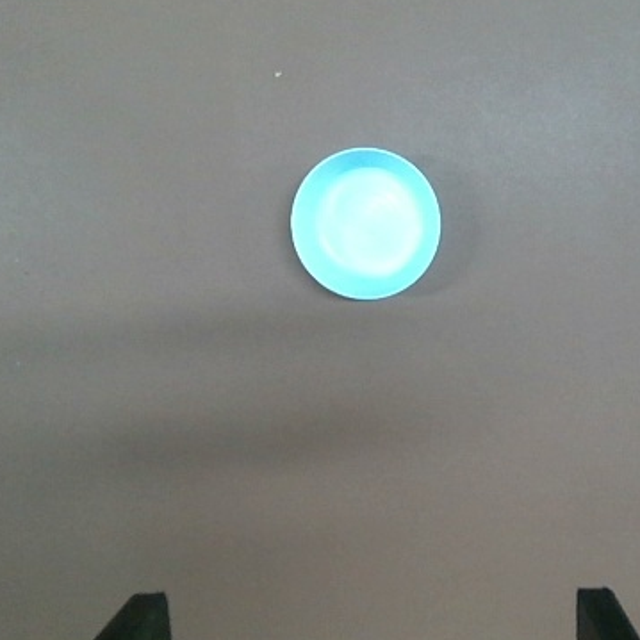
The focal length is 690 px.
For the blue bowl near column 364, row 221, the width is 121 mm.
